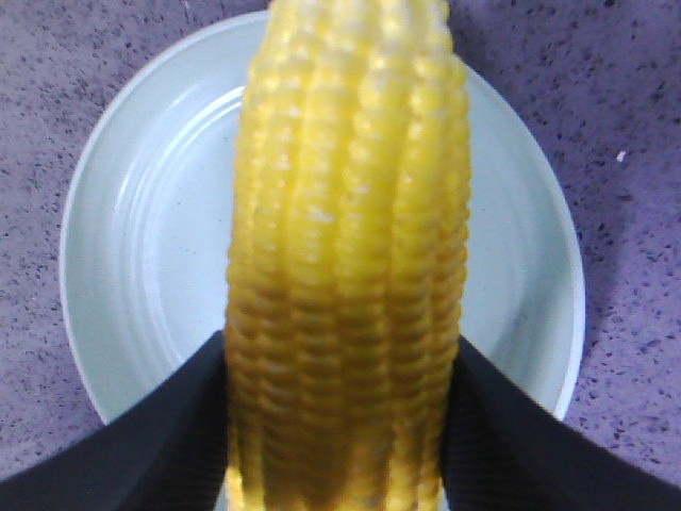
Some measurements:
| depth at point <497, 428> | 8.0 cm |
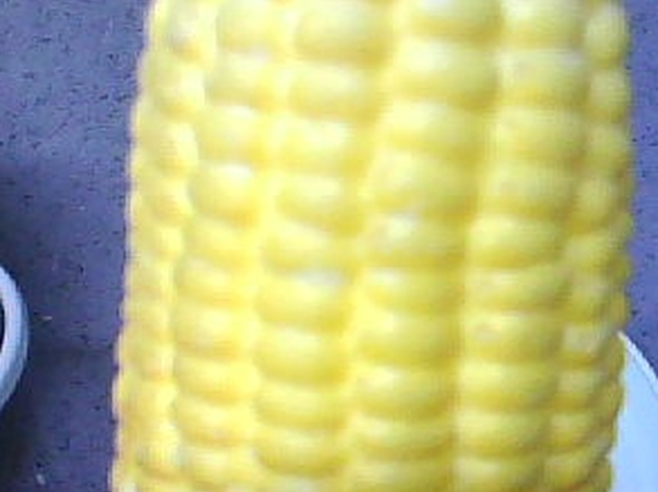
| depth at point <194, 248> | 8.7 cm |
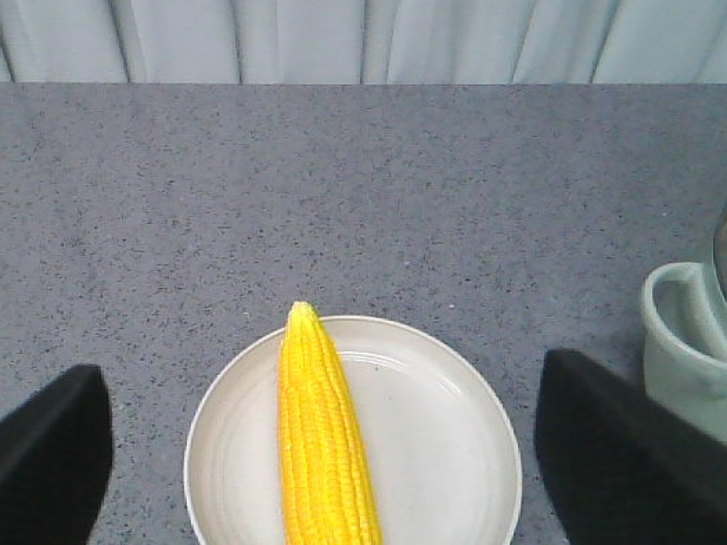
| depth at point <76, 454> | 10.2 cm |
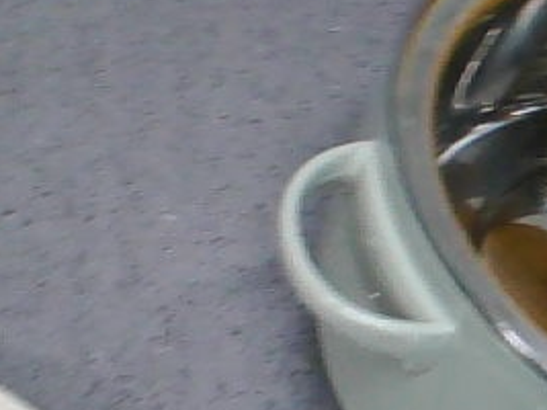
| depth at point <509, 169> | 42.1 cm |
